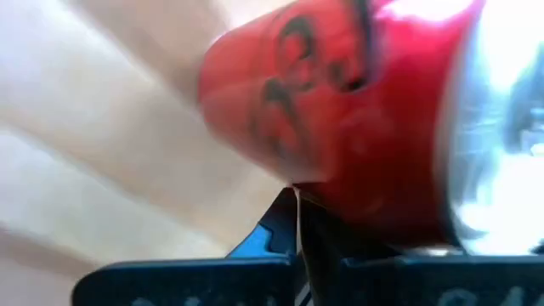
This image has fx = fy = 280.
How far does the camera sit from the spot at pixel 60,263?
0.126 meters
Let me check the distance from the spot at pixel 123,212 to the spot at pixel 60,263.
0.034 meters
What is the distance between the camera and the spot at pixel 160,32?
0.123 meters
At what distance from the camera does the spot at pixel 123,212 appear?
0.134 meters
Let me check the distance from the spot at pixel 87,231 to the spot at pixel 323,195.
0.116 meters
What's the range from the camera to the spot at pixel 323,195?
0.078 meters
